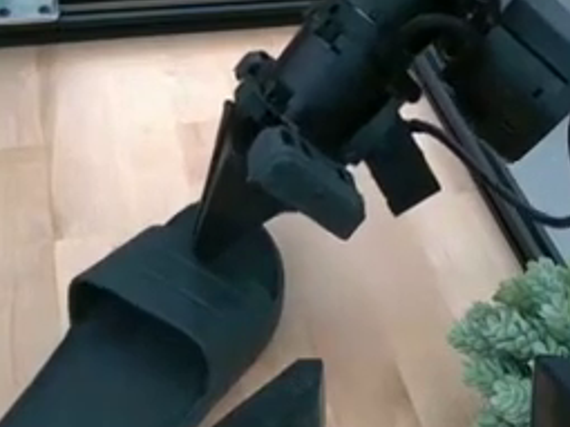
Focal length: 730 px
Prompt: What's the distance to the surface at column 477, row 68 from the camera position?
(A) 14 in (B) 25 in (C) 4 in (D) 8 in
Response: A

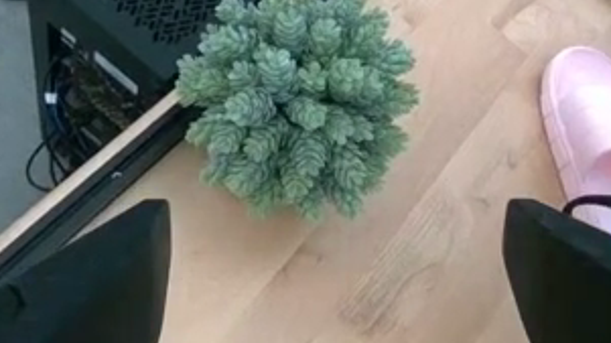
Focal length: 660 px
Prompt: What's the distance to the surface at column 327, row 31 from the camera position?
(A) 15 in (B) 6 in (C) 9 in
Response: A

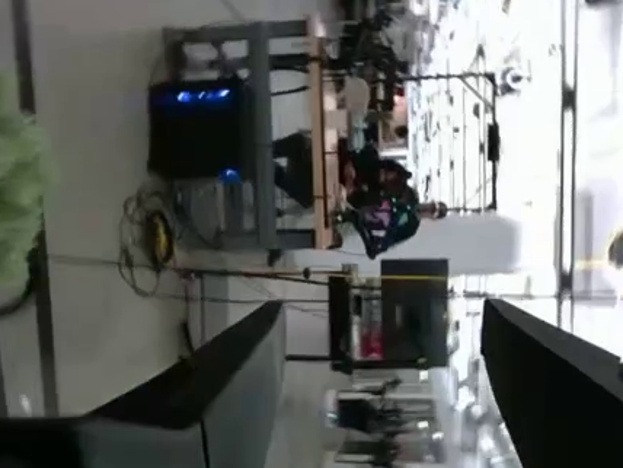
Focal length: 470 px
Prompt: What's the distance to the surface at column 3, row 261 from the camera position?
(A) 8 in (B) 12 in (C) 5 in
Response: B

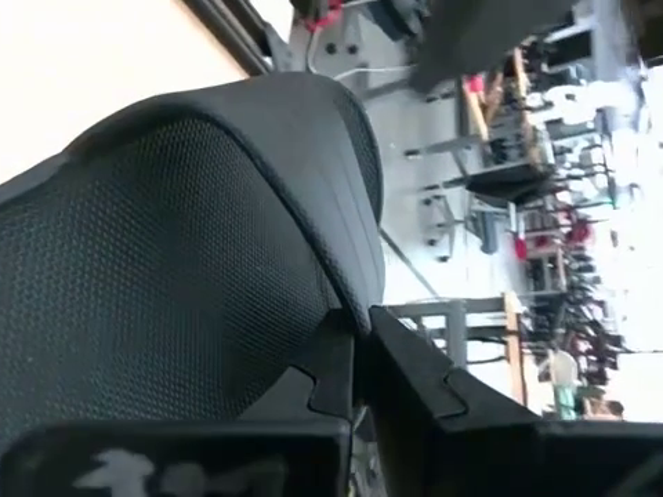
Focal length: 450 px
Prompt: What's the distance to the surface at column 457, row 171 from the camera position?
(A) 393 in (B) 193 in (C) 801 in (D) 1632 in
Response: B

